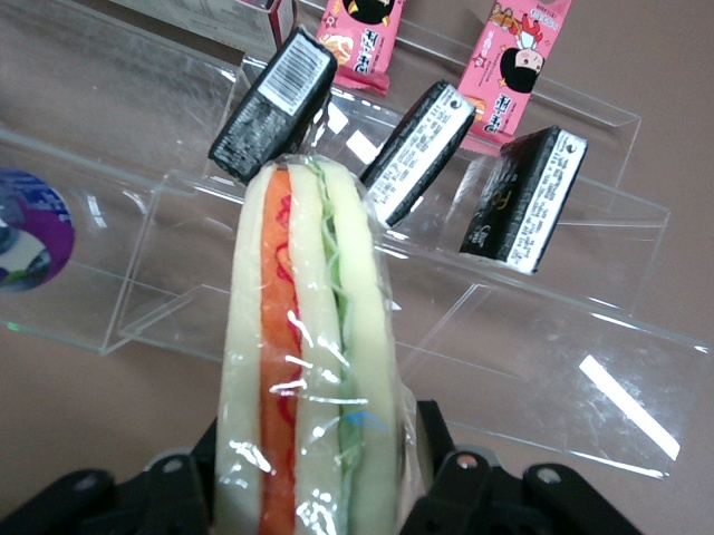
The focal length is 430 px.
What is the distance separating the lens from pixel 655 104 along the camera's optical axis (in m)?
0.371

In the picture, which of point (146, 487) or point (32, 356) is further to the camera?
point (32, 356)

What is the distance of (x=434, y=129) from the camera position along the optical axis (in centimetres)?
20.7

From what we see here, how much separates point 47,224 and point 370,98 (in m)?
0.241

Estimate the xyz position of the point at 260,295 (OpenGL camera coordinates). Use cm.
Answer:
(-3.3, -0.9, -13.9)

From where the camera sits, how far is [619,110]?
1.206 ft

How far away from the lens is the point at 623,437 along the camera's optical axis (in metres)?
0.227

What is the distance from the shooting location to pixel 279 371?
0.417 feet

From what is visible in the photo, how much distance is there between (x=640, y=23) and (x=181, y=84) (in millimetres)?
383

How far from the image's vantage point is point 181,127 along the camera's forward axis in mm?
320

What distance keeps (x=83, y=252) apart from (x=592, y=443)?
0.266m

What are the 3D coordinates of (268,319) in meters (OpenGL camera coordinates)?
(-0.029, -0.016, -0.134)

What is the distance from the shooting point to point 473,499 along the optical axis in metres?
0.087

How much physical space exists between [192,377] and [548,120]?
1.183 ft

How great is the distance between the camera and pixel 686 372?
0.766ft

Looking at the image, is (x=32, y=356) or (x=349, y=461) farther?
(x=32, y=356)

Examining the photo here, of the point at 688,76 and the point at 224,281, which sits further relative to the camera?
the point at 688,76

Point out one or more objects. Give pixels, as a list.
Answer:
- clear-wrapped sandwich (312, 357)
